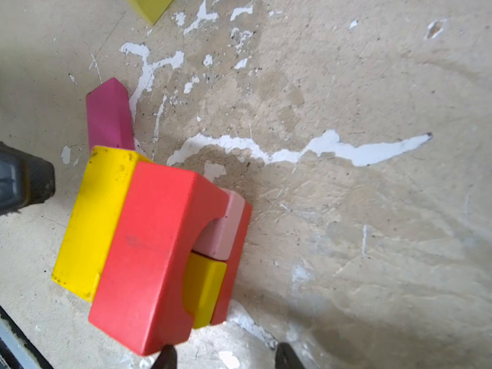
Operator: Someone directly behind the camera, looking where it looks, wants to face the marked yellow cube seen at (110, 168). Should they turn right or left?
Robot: left
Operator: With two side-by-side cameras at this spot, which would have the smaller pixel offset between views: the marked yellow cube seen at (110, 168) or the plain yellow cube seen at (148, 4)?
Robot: the plain yellow cube
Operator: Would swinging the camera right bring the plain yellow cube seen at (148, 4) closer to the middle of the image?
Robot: no
